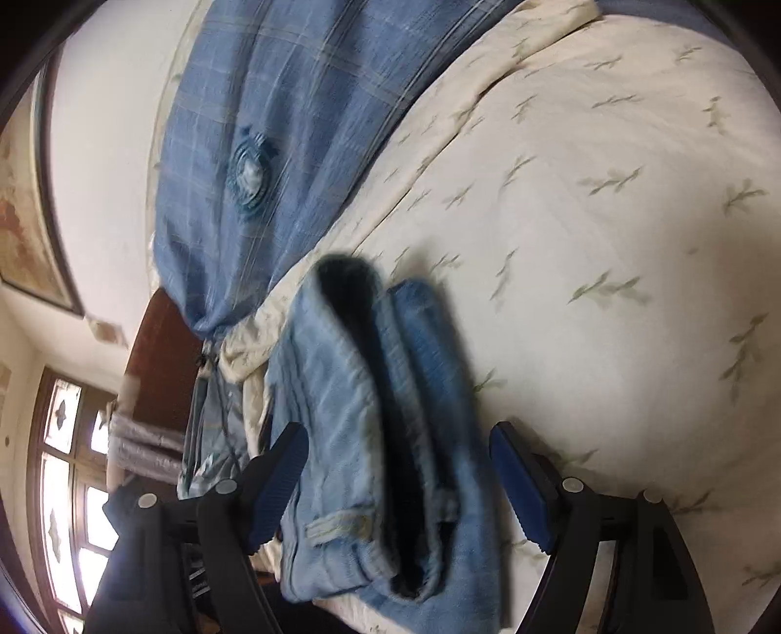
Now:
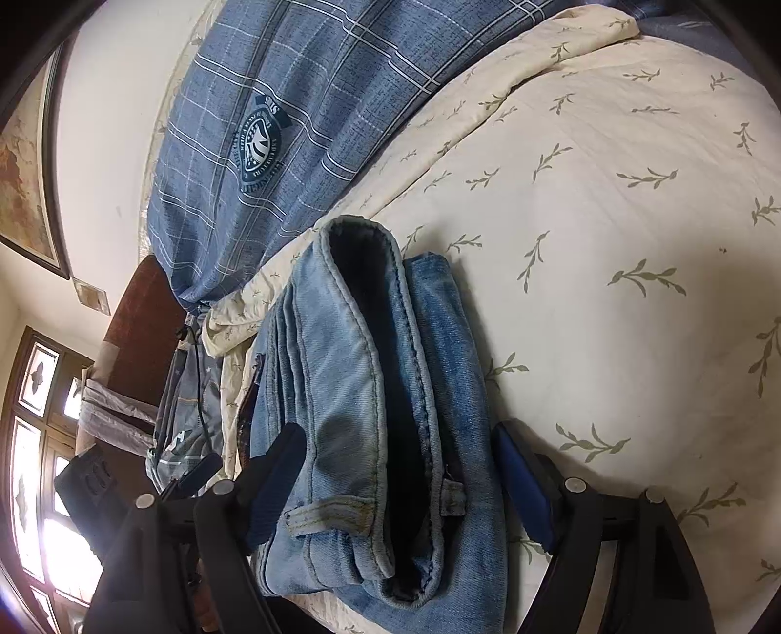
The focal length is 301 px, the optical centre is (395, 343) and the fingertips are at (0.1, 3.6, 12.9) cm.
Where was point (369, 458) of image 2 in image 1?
[370, 475]
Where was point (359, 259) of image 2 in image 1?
[348, 292]
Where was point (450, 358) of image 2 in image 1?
[436, 379]
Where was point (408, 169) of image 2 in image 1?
[391, 190]
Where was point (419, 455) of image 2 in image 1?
[413, 471]
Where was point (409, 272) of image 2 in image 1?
[394, 300]
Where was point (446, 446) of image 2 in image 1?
[437, 460]
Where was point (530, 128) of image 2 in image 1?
[496, 140]
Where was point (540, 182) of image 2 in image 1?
[506, 198]
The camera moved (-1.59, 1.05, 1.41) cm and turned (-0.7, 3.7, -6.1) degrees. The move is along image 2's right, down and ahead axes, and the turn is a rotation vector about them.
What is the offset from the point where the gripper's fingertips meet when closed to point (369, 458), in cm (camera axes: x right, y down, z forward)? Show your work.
Same point in image 1: (370, 475)
Lens distortion: too large to triangulate
Depth ≈ 10.6 cm
Right of the camera ≈ -1.0 cm
Down from the camera ≈ 4.3 cm
From the fingertips = (right, down, depth) - fingertips = (-1.0, 4.3, 10.6) - (0.1, 3.6, 12.9) = (-1.1, 0.7, -2.3) cm
Between the fingers? yes
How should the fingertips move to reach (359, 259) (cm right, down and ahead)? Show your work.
Same point in image 1: (348, 292)
Lens distortion: small
Without the rotation = (348, 292) rotated by (0.7, -3.7, 6.1) degrees = (334, 282)
Disparity in x = 334 - 359 = -25 px
Pixels from centre = 334 - 395 = -61 px
Depth = (focal length * move right - pixels from centre * move ahead) / disparity = (301 * (-1.59) - (-61) * 1.41) / (-25) = (-478.59 - (-86.01)) / (-25) = -392.58 / (-25) = 15.7 cm
Right of the camera ≈ -2.0 cm
Down from the camera ≈ -4.6 cm
From the fingertips = (right, down, depth) - fingertips = (-2.0, -4.6, 15.7) - (0.1, 3.6, 12.9) = (-2.1, -8.2, 2.8) cm
Between the fingers? no
